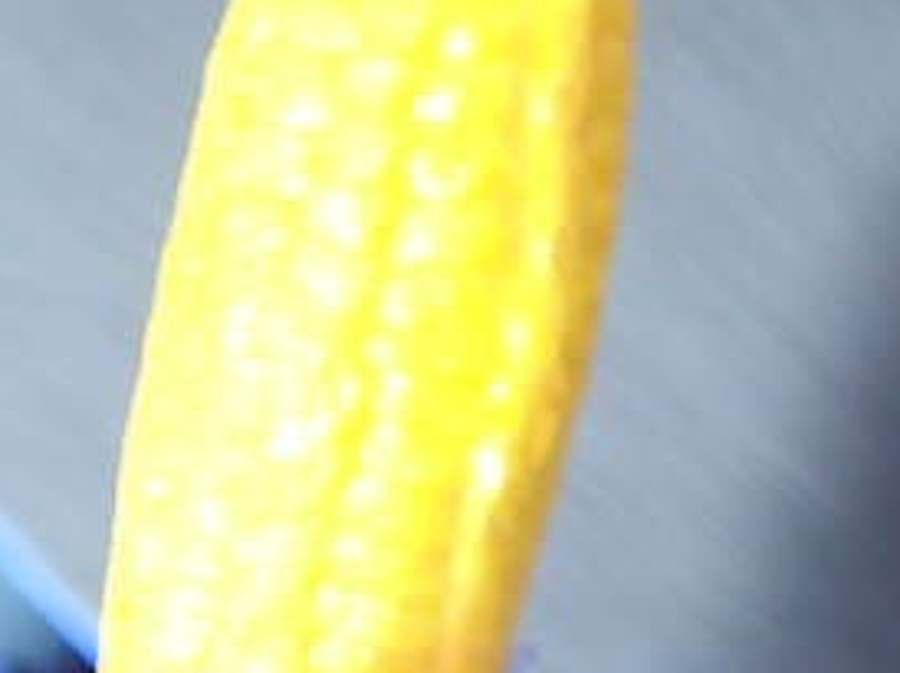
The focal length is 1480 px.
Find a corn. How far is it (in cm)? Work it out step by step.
Pixel: (356, 431)
Endpoints: (119, 473), (534, 559)
Size in the image = √((534 − 119)² + (559 − 473)²) = 424 px
Real size ≈ 3.6 cm
Distance from the camera = focal length × real size ÷ size in the image = 1480 × 3.6 ÷ 424 = 12.6 cm
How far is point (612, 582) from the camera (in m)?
0.26
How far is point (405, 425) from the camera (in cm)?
11.4
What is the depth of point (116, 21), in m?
0.29
